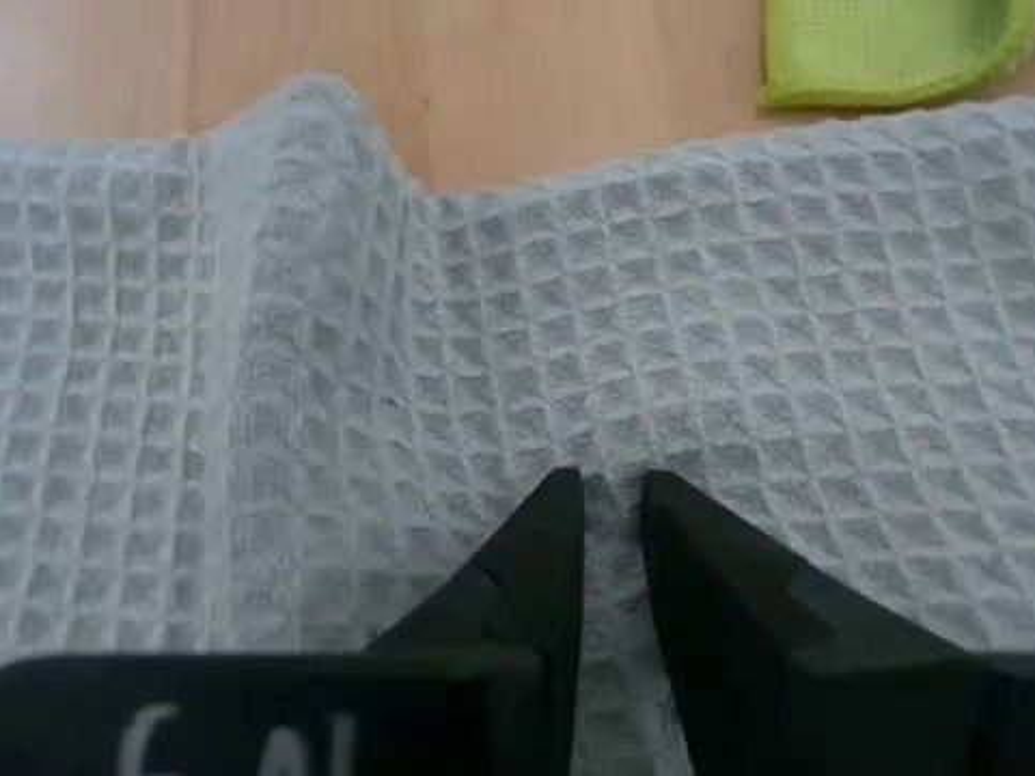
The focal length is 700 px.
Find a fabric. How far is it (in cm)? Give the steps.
Location: (859, 52)
Opposite edges: (766, 53), (1031, 53)
Span in the image = 1031 - 766 = 265 px
Physical span ≈ 4.5 cm
Distance = focal length · physical span / span in the image = 700 · 4.5 / 265 = 11.9 cm
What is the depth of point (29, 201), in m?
0.119
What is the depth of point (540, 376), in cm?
11.3
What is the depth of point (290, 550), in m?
0.101
